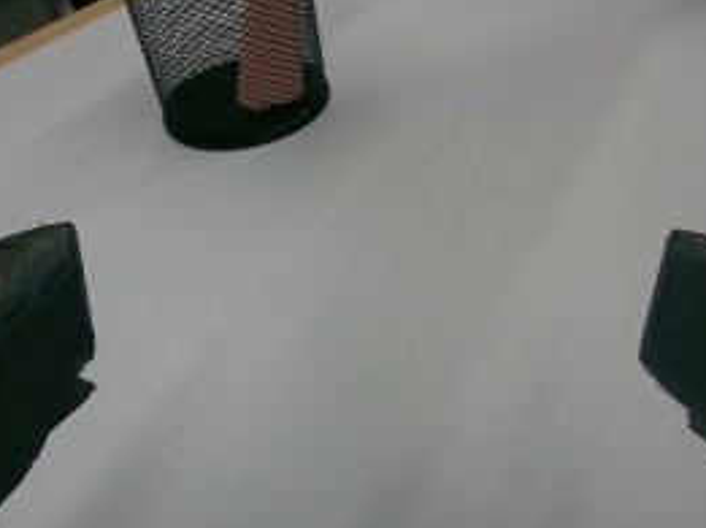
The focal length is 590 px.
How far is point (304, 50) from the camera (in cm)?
25.6
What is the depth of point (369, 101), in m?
0.281
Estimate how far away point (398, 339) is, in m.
0.173
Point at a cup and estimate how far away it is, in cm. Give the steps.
Position in the image: (231, 60)
Edge pixels: (144, 54), (318, 27)
Span in pixels = sqrt((318 - 144)**2 + (54 - 27)**2) = 176 px
Physical span ~ 7.6 cm
Depth = focal length * physical span / span in pixels = 590 * 7.6 / 176 = 25.5 cm
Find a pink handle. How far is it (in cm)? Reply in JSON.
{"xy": [274, 39], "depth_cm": 24.3}
